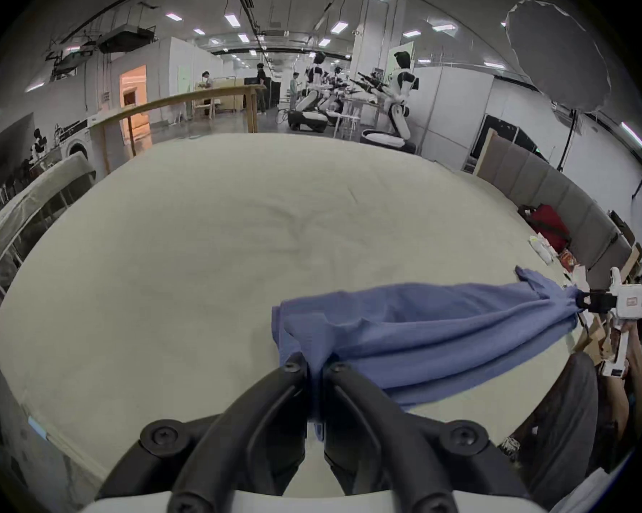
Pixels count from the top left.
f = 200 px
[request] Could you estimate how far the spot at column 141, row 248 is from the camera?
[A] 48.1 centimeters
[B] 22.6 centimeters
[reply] B
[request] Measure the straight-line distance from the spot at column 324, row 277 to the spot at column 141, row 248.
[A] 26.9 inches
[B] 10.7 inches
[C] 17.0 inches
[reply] B
